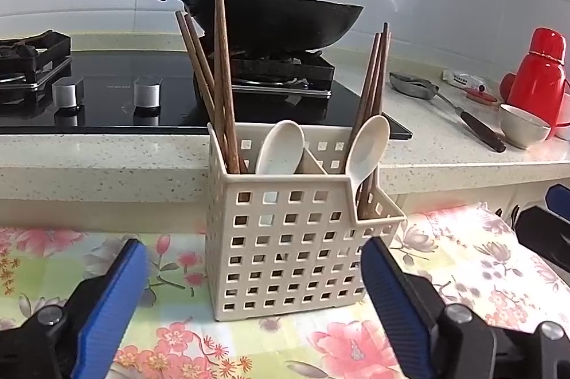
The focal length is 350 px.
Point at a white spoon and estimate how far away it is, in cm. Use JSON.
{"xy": [282, 147], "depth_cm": 27.5}
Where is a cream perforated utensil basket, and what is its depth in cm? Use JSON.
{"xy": [291, 253], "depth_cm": 24.8}
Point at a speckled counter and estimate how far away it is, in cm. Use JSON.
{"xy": [27, 162], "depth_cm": 28.2}
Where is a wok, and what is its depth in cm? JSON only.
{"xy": [268, 19], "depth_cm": 45.8}
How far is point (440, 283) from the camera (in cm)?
33.6
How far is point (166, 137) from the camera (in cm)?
36.3
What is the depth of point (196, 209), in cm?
35.6
